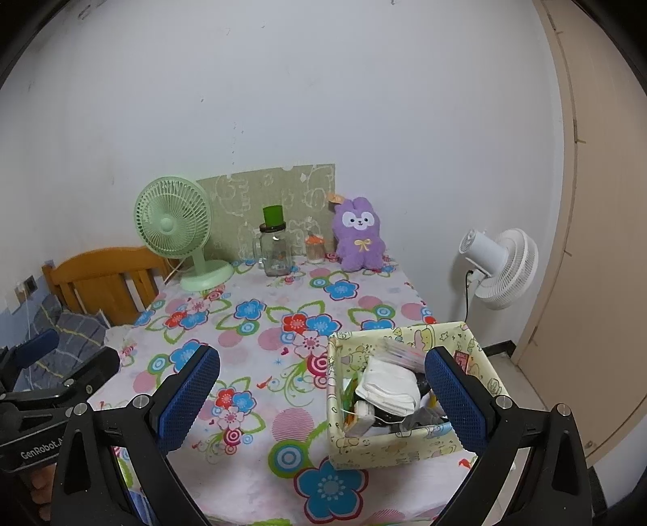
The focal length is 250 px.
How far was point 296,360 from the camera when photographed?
0.403 metres

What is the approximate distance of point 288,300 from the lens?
0.569m

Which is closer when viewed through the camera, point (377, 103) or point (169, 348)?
point (169, 348)

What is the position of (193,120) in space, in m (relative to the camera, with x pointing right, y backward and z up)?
(-0.389, -0.571, 0.476)

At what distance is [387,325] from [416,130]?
591 mm

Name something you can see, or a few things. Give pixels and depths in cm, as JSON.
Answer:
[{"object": "yellow cartoon-print box", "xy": [387, 447], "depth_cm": 18.3}, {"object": "floral tabletop", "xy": [259, 323], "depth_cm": 49.4}]

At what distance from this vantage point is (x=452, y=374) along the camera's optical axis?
8.4 cm

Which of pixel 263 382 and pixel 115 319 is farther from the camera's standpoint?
pixel 115 319

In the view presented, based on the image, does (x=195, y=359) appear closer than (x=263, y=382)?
Yes

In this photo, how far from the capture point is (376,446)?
0.179 metres

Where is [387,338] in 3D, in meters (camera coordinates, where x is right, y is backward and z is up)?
(0.086, -0.310, -0.079)

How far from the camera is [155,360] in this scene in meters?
0.393

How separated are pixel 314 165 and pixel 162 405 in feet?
2.354

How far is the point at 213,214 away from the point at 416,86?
0.761 m

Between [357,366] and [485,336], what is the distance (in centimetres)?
111.0

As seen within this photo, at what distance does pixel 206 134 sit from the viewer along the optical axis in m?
0.600

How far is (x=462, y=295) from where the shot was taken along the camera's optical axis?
3.027 feet

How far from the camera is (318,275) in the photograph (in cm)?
66.4
